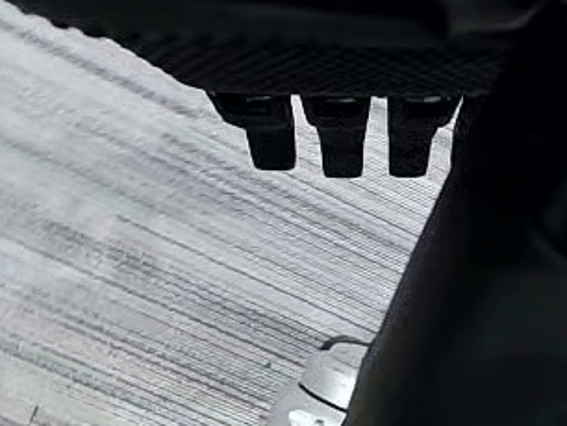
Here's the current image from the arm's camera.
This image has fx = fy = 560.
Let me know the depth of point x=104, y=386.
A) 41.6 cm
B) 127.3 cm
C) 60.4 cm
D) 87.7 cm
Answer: C) 60.4 cm
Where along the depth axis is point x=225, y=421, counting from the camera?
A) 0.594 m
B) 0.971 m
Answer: A) 0.594 m
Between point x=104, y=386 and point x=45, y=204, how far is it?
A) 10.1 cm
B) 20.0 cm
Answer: B) 20.0 cm
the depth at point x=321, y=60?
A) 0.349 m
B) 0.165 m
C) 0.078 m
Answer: C) 0.078 m
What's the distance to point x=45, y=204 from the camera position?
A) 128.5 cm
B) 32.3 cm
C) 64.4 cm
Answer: C) 64.4 cm
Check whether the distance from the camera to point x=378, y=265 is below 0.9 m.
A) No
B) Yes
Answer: B) Yes
